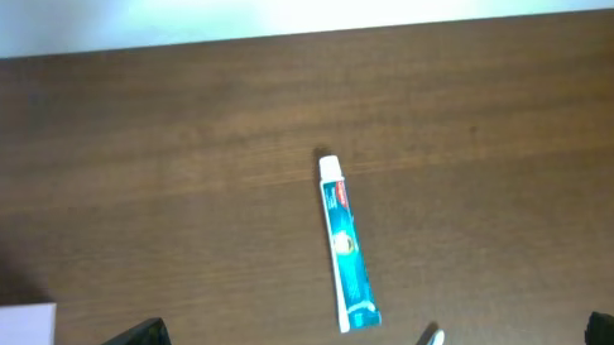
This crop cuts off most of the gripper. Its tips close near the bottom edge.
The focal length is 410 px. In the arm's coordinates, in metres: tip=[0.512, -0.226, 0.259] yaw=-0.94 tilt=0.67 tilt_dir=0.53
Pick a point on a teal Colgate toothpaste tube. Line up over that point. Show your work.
Teal Colgate toothpaste tube: pixel (359, 314)
Going straight down, the gripper lands at: (344, 304)
Gap right in the image ≈ 0.012 m
Gap up in the image ≈ -0.007 m
Image right, in the arm's axes = (cos(yaw), sin(yaw)) = (cos(-0.94), sin(-0.94)) = (0.590, -0.808)
Image up, in the arm's axes = (-sin(yaw), cos(yaw)) = (0.808, 0.590)
Move = gap right × image right + gap up × image up = 0.012 × (0.590, -0.808) + (-0.007) × (0.808, 0.590) = (0.001, -0.014) m
New position = tip + move = (0.512, -0.226) + (0.001, -0.014) = (0.513, -0.240) m
Length of the move = √(0.001² + (-0.014)²) = 0.014 m
Lined up before moving (within 0.02 m)? 0.014 < 0.02, so yes
